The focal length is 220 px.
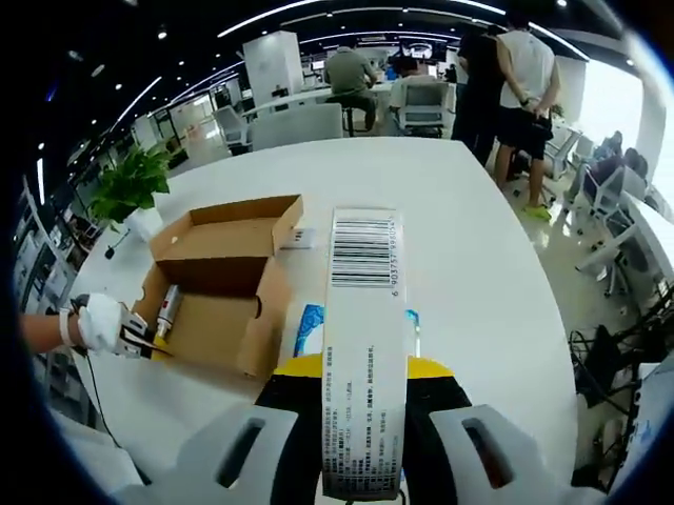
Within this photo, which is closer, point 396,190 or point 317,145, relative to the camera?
point 396,190

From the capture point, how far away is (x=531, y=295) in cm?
23.5

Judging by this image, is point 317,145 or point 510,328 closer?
point 510,328

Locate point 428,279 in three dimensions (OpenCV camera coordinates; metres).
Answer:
(0.105, 0.031, 0.285)

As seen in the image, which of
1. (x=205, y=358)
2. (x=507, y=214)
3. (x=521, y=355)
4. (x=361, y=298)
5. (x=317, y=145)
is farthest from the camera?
(x=317, y=145)

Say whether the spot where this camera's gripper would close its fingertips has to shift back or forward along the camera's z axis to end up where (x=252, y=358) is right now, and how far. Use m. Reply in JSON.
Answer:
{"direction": "forward", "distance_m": 0.069}

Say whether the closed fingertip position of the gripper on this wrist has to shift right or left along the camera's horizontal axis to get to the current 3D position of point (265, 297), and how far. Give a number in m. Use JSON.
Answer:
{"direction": "left", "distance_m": 0.102}

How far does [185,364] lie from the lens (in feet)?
0.780

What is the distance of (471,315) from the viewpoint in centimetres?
24.2

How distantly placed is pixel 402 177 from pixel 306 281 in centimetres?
30.3

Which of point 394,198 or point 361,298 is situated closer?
point 361,298

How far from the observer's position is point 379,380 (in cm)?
6.7

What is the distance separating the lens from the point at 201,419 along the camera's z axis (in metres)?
0.188

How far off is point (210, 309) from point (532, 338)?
1.515ft

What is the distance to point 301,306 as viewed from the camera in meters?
0.287

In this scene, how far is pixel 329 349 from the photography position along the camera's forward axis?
0.071 m

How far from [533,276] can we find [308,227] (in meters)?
0.384

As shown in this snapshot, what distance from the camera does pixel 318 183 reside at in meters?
0.480

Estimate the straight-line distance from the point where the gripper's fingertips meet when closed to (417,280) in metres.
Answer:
0.179

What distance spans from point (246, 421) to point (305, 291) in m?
0.252

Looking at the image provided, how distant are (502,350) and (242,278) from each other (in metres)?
0.350

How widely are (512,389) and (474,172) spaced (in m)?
0.458

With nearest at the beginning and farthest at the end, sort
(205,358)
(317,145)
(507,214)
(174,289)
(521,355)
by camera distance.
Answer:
(521,355)
(205,358)
(174,289)
(507,214)
(317,145)

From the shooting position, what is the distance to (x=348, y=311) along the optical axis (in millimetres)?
77

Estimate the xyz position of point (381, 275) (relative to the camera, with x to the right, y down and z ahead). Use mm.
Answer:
(12, 7, 83)

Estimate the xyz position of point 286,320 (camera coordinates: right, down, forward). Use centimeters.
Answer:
(-8.2, 8.4, 27.5)

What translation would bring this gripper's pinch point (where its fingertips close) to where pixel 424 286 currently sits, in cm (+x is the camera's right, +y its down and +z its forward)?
(8.8, -1.5, 15.2)
